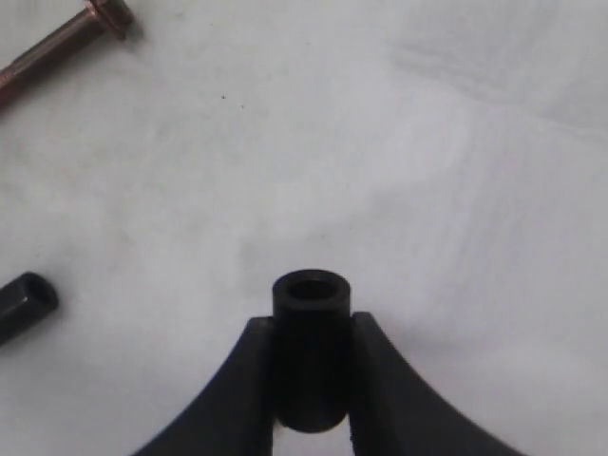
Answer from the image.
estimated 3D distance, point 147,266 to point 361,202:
8.4 cm
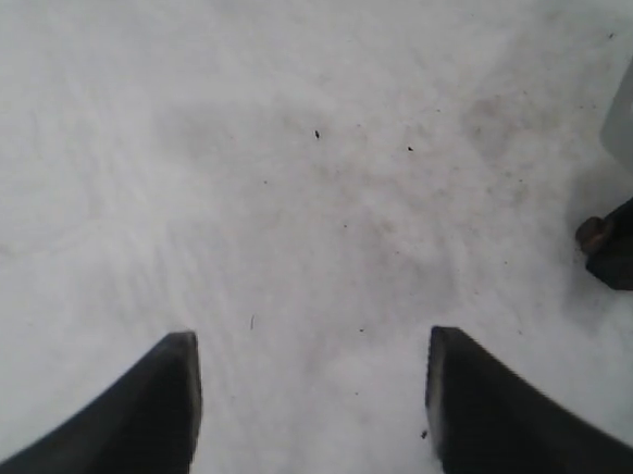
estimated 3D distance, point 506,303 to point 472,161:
7.7 cm
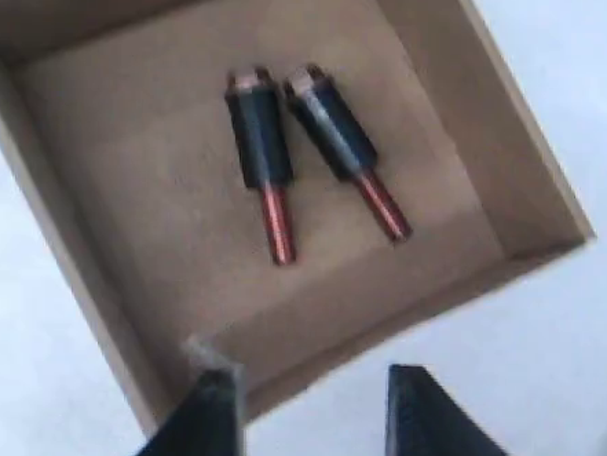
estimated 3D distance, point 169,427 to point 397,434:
3.5 cm
